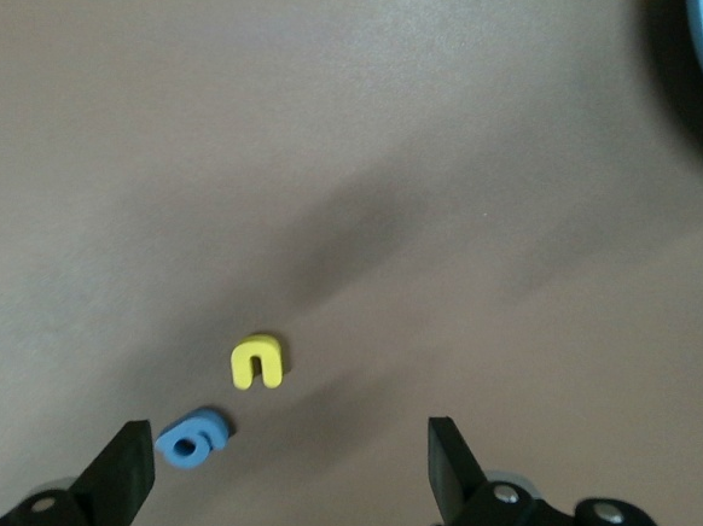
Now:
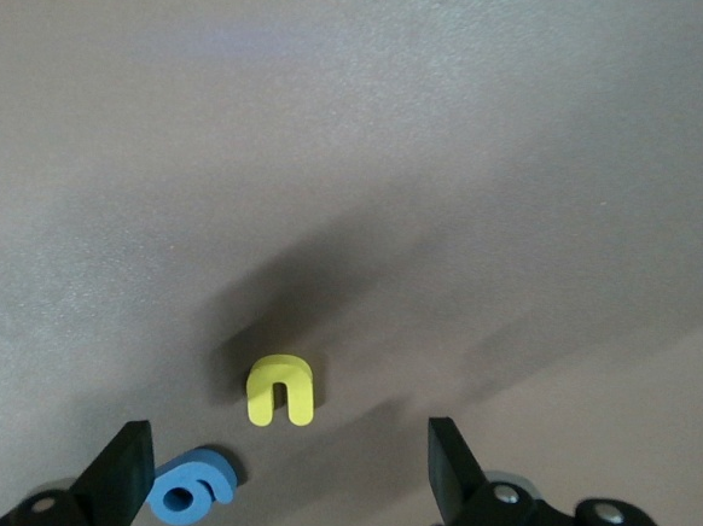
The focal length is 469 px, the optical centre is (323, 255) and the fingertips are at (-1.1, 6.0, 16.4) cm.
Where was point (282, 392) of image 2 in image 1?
[258, 363]
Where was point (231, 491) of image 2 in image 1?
[224, 440]
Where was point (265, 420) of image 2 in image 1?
[246, 385]
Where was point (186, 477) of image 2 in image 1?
[189, 430]
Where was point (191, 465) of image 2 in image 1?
[193, 421]
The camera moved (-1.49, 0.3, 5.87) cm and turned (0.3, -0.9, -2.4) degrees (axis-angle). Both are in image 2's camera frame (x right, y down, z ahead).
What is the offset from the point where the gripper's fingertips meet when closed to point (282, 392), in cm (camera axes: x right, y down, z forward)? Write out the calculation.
In image 1: (258, 363)
Lens distortion: small
Without the rotation = (258, 363) rotated by (-0.3, 0.9, 2.4) degrees = (261, 363)
Disparity in y = 363 - 392 = -29 px
Pixels from centre = 363 - 255 = 108 px
Depth = (focal length * move down - pixels from centre * move ahead) / disparity = (469 * 0.3 - 108 * 5.87) / (-29) = (140.7 - 633.96) / (-29) = -493.26 / (-29) = 17.0 cm
Right of the camera = (x - centre x) * depth / focal length = (282 - 323) * 17.0 / 469 = -1.5 cm
Down from the camera = (y - centre y) * depth / focal length = (392 - 255) * 17.0 / 469 = 5.0 cm
From the fingertips = (right, down, depth) - fingertips = (-1.5, 5.0, 17.0) - (-1.1, 6.0, 16.4) = (-0.4, -1.0, 0.6) cm
Between the fingers? maybe
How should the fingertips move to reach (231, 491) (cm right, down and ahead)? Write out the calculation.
In image 1: (224, 440)
Lens distortion: small
Without the rotation = (224, 440) rotated by (-0.3, 0.9, 2.4) degrees = (224, 438)
Disparity in y = 438 - 491 = -53 px
Pixels from centre = 438 - 255 = 183 px
Depth = (focal length * move down - pixels from centre * move ahead) / disparity = (469 * 0.3 - 183 * 5.87) / (-53) = (140.7 - 1074.21) / (-53) = -933.51 / (-53) = 17.6 cm
Right of the camera = (x - centre x) * depth / focal length = (231 - 323) * 17.6 / 469 = -3.5 cm
Down from the camera = (y - centre y) * depth / focal length = (491 - 255) * 17.6 / 469 = 8.9 cm
From the fingertips = (right, down, depth) - fingertips = (-3.5, 8.9, 17.6) - (-1.1, 6.0, 16.4) = (-2.4, 2.9, 1.2) cm
Between the fingers? no
